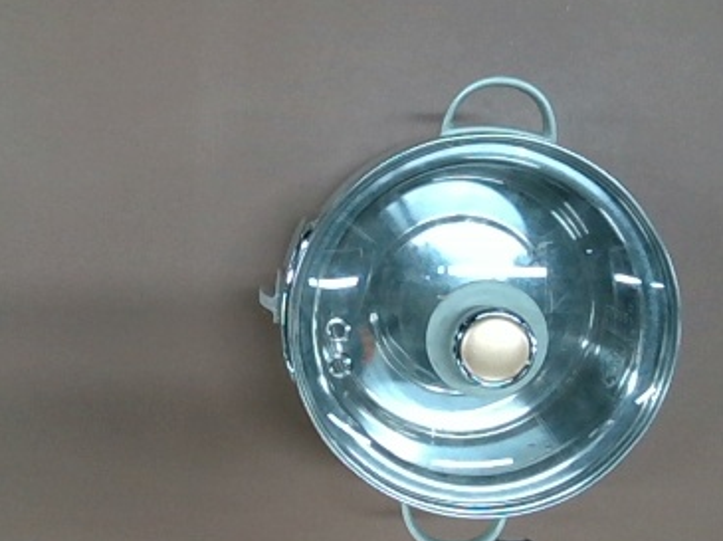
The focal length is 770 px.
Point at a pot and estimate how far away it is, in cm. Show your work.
Location: (476, 304)
Opposite edges: (327, 445), (635, 202)
Size in the image = √((635 - 327)² + (445 - 202)²) = 392 px
Physical size ≈ 24.3 cm
Depth = focal length · physical size / size in the image = 770 · 24.3 / 392 = 47.7 cm
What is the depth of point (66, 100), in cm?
60.2
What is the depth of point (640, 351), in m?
0.487
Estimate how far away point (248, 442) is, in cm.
62.2
